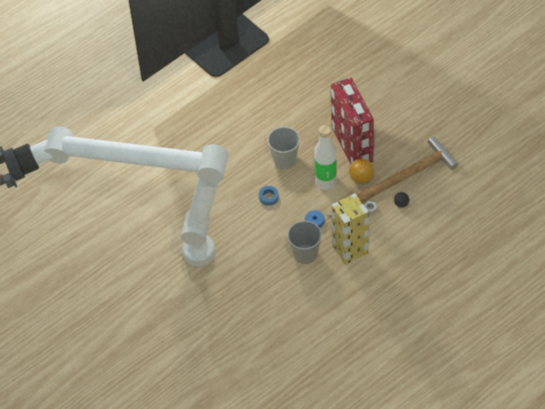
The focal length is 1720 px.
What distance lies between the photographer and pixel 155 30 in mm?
4735

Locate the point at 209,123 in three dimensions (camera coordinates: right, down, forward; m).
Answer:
(-0.180, -0.230, 4.860)

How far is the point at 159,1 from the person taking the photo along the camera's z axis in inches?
183.66

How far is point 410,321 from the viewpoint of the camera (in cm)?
445.6

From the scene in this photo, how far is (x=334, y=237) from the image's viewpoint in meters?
4.55

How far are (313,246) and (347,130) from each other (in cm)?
36.8

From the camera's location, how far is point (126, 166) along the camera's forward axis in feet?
15.70

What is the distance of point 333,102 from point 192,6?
481mm

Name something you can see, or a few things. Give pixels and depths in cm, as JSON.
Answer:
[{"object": "monitor", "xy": [194, 33], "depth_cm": 487.7}, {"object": "box", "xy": [352, 121], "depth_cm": 459.4}]

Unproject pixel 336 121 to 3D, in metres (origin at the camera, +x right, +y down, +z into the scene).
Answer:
(0.178, -0.230, 4.745)

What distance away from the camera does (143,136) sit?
15.886 feet

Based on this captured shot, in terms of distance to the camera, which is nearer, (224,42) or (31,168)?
(31,168)

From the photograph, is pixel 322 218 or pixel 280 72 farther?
pixel 280 72

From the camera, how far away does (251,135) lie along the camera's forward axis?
4828 mm

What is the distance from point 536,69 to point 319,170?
0.75 m

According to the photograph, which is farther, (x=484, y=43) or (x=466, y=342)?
(x=484, y=43)

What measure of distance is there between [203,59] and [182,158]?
0.78 meters

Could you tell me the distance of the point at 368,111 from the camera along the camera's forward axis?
4612mm
